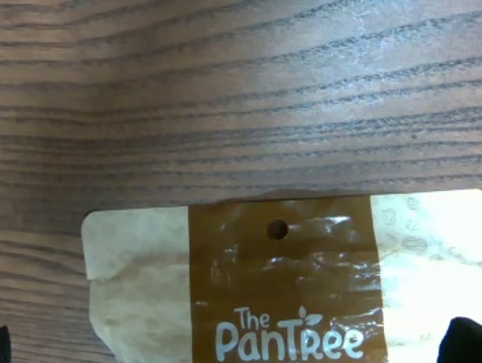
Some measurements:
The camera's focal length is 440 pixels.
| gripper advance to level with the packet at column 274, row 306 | 2.1 inches |
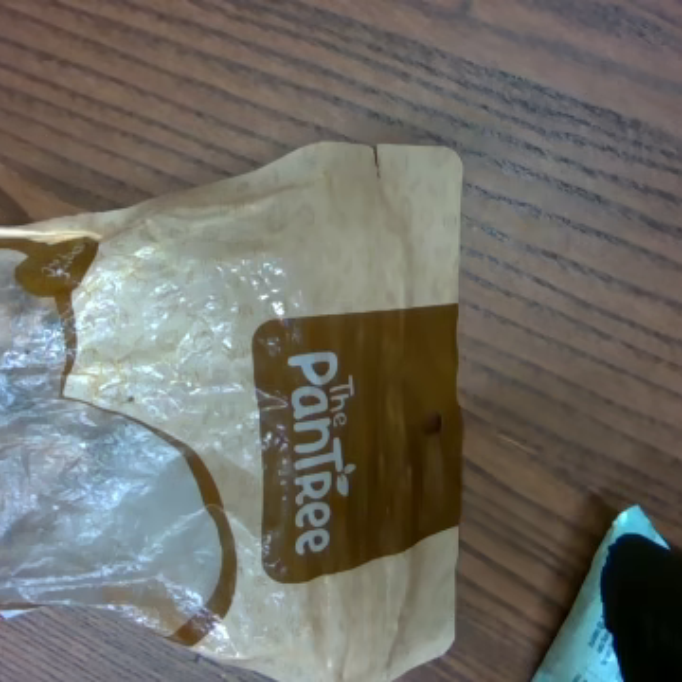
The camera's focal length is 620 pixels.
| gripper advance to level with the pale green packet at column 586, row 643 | 1.9 inches |
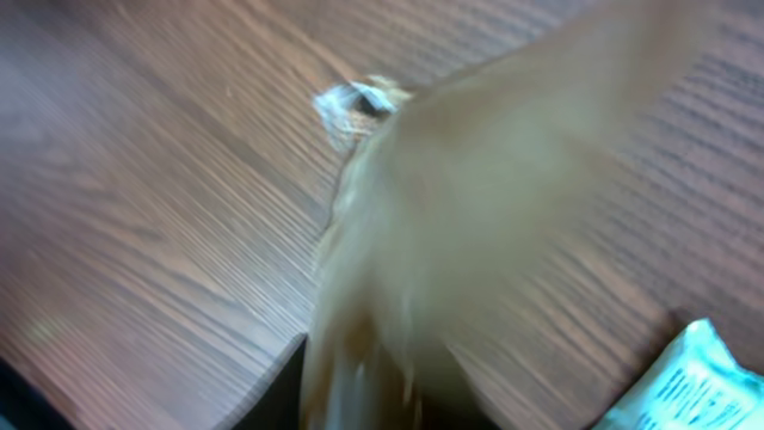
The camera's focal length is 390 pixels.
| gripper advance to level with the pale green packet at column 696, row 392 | 1.8 inches |
